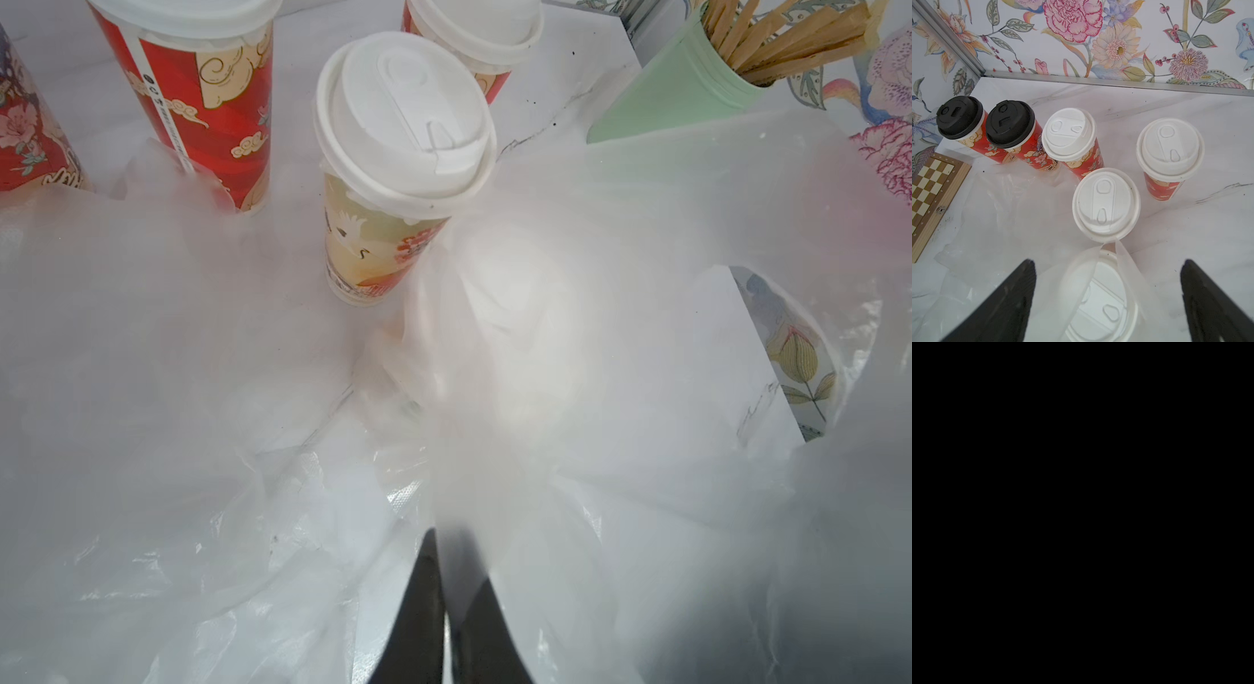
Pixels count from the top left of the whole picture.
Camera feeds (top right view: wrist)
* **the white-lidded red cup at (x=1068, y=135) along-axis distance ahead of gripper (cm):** 21
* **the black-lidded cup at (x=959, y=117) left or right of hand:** left
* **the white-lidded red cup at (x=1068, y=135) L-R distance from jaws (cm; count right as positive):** -6
